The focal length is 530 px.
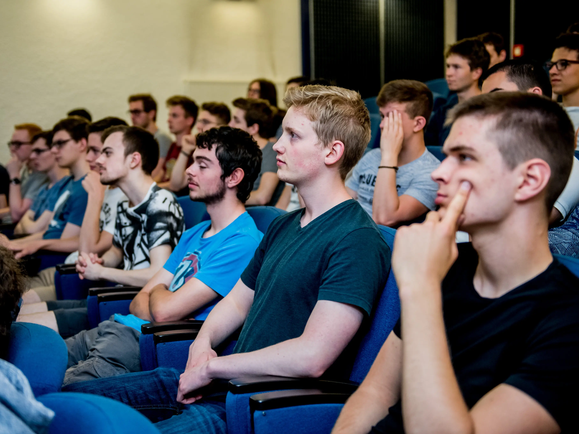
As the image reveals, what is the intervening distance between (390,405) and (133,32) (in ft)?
19.8

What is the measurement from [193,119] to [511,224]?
4.35 metres

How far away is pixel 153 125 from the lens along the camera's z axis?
5241mm

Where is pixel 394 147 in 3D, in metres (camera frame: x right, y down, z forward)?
(0.48, -0.32, 2.46)

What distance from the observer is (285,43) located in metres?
6.79

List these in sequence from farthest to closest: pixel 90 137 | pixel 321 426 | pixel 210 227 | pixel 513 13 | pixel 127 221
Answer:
pixel 513 13 → pixel 90 137 → pixel 127 221 → pixel 210 227 → pixel 321 426

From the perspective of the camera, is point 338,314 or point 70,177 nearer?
point 338,314

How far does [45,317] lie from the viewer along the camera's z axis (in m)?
2.34

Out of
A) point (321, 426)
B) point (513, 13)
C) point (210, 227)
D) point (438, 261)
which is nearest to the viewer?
point (438, 261)

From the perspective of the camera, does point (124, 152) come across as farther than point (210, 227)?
Yes

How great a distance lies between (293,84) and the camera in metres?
4.55

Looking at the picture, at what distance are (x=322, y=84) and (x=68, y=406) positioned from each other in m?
1.29

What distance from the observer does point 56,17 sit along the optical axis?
582cm

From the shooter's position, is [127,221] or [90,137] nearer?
[127,221]

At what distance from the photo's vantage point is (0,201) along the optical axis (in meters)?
5.08

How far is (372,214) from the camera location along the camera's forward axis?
2.52 meters

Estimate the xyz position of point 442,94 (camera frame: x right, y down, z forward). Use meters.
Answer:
(1.53, -1.23, 5.33)

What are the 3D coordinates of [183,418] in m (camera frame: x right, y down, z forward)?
(-0.27, 0.51, 1.34)

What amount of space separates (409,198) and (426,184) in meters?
0.11

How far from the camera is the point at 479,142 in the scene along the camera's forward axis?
3.14 feet

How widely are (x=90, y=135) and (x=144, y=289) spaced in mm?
1532

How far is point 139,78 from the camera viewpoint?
6.23 meters

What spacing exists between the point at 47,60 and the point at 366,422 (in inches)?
235
